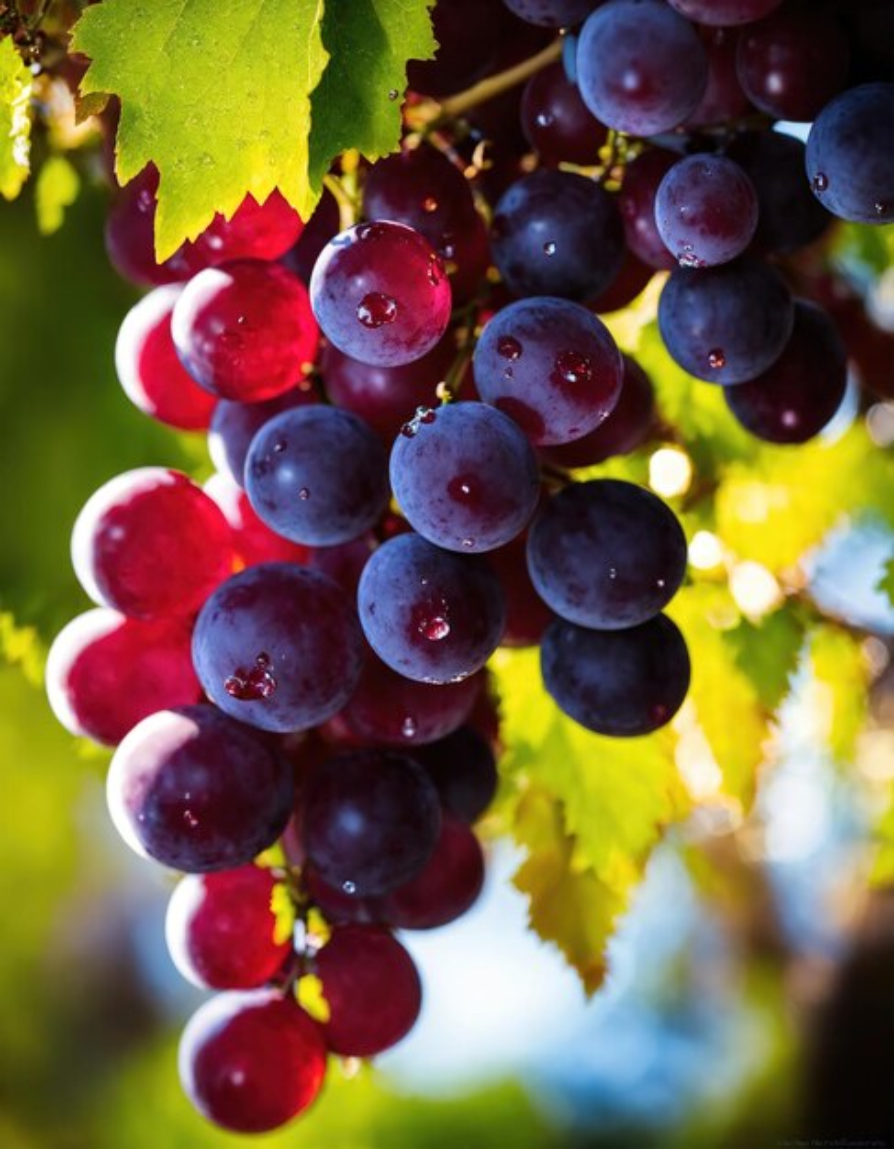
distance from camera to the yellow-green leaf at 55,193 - 29.2 centimeters
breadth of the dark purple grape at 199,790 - 2.0 centimeters
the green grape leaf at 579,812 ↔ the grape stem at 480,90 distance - 10.0 centimeters
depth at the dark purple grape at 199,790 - 22.0 centimeters
